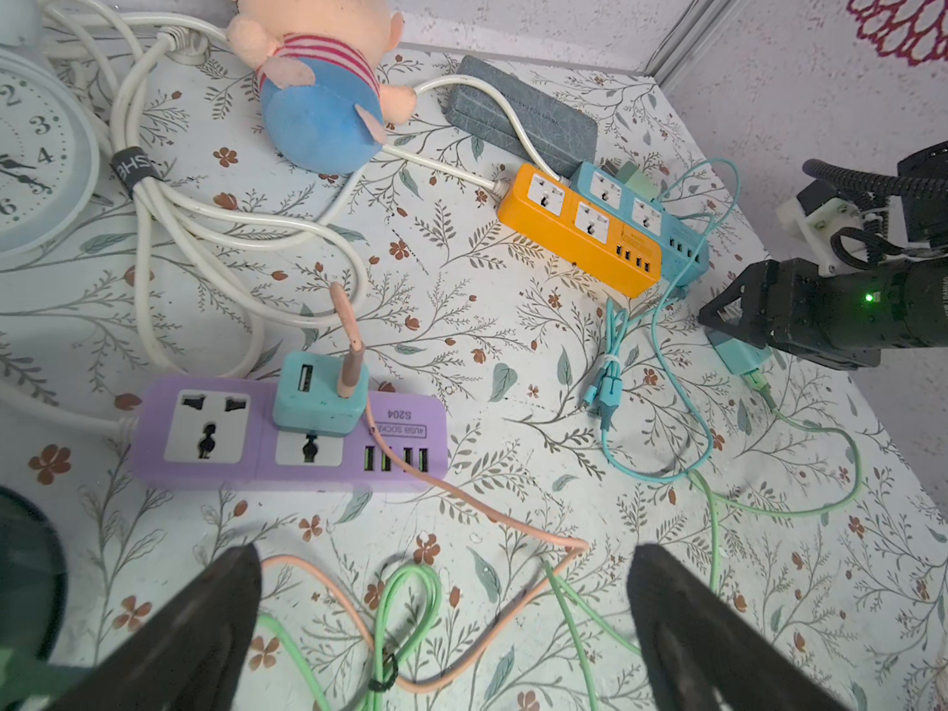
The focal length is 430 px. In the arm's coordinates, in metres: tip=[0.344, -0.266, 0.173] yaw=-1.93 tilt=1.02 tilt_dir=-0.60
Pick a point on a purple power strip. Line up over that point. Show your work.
Purple power strip: pixel (284, 436)
Where the gripper would land: (346, 573)
Error right in the image ≈ -0.042 m
Error up in the image ≈ 0.059 m
Image right, in the arm's axes = (cos(yaw), sin(yaw)) = (cos(-1.93), sin(-1.93)) = (-0.352, -0.936)
Image up, in the arm's axes = (-sin(yaw), cos(yaw)) = (0.936, -0.352)
Move = error right × image right + error up × image up = -0.042 × (-0.352, -0.936) + 0.059 × (0.936, -0.352) = (0.070, 0.019) m
Goal = tip + move = (0.344, -0.266) + (0.070, 0.019) = (0.414, -0.247) m
Distance to move = √(0.070² + 0.019²) = 0.073 m
Lined up to begin with (within 0.02 m)? 0.073 ≥ 0.02, so no
